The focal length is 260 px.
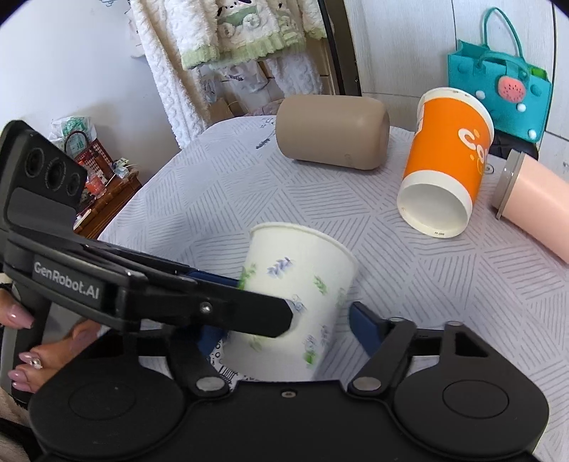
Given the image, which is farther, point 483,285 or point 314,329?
point 483,285

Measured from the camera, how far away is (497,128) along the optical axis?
19.47 inches

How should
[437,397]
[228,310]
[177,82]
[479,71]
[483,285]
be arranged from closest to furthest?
[437,397] < [228,310] < [483,285] < [479,71] < [177,82]

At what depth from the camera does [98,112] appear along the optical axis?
928 millimetres

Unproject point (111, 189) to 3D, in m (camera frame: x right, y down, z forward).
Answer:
(-0.700, -0.231, 0.868)

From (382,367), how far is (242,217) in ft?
0.726

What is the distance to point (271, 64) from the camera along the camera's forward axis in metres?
0.832

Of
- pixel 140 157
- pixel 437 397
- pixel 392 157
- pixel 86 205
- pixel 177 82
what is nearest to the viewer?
pixel 437 397

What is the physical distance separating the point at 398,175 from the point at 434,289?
12.9 cm

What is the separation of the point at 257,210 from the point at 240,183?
2.34 inches

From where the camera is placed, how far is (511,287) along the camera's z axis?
14.7 cm

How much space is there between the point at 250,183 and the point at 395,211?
16.2 centimetres

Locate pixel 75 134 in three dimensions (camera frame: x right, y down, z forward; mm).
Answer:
(-945, -505, 809)

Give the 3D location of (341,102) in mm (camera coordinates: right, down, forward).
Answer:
(52, -140, 224)

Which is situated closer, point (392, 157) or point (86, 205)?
point (392, 157)

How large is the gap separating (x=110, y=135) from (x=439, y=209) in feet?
4.724

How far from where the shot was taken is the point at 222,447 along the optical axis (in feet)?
0.123

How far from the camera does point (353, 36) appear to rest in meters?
0.661

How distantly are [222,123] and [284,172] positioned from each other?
225 millimetres

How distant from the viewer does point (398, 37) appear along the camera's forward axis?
0.592 m

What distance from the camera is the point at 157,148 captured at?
1.289 meters

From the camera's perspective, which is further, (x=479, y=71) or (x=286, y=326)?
(x=479, y=71)

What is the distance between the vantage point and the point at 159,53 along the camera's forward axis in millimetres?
624
